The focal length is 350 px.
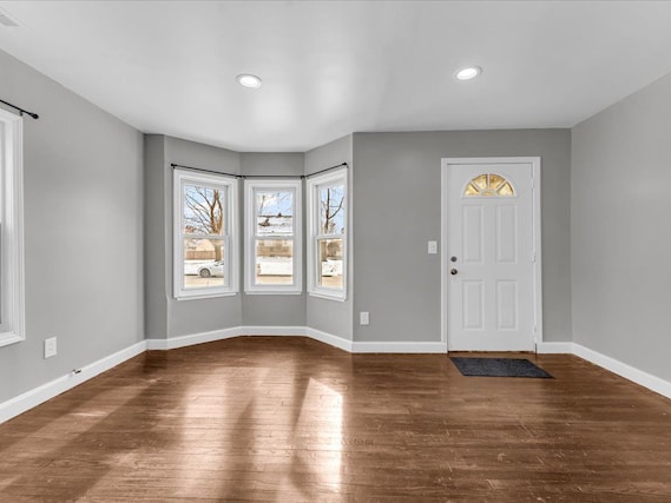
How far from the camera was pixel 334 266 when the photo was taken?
430 centimetres

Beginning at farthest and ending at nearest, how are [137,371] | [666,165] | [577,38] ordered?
1. [137,371]
2. [666,165]
3. [577,38]

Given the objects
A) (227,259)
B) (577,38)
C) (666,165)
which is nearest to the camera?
(577,38)

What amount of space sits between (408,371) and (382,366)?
257mm

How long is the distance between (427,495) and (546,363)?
2.46 metres

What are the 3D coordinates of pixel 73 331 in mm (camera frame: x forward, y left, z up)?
(2912, 2177, -667)

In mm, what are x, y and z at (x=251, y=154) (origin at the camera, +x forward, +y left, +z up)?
(4557, 1091, 1262)

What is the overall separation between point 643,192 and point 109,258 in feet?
15.7

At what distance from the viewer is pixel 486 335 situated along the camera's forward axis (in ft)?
12.5

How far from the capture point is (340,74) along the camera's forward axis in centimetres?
257

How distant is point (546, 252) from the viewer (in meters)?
3.73

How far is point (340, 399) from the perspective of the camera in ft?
8.50

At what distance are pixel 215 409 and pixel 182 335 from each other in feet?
6.07

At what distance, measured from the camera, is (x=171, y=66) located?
2.46 meters

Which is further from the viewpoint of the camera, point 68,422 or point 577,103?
point 577,103

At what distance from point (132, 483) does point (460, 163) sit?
3767mm

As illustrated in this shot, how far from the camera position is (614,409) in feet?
7.96

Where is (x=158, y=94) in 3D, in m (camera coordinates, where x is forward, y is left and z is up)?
(2.91, 1.47, 1.31)

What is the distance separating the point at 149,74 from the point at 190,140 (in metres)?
1.57

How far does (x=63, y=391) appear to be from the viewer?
9.03 feet

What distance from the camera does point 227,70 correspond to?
2.50 metres

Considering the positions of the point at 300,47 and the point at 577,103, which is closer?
the point at 300,47

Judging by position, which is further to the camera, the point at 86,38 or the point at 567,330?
the point at 567,330
